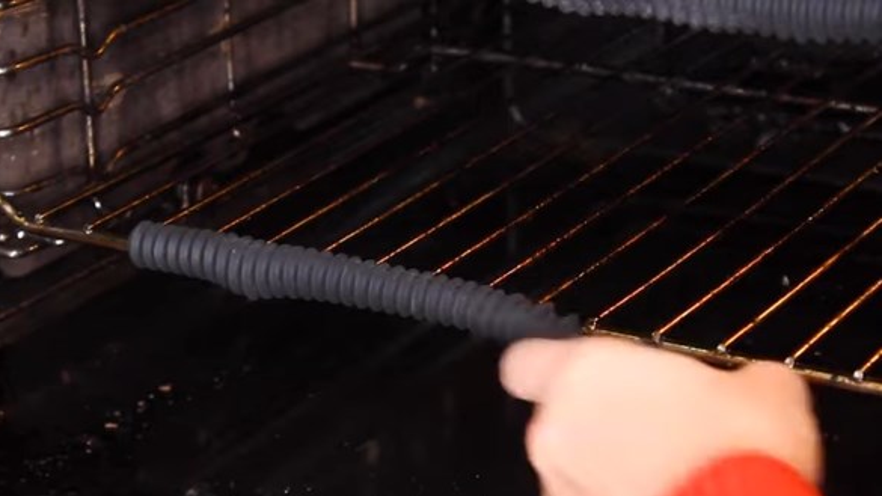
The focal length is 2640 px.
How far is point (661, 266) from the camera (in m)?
1.09
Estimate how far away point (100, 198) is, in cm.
102.4
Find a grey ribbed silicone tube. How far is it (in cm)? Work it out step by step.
Location: (341, 281)
Edge pixels: (130, 241), (579, 329)
Size in the image = √((579 − 130)² + (329 − 241)²) = 458 px
Actual size ≈ 14.6 cm
Distance from the camera = focal length × actual size ÷ size in the image = 2640 × 14.6 ÷ 458 = 84.2 cm
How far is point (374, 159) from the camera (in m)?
1.17
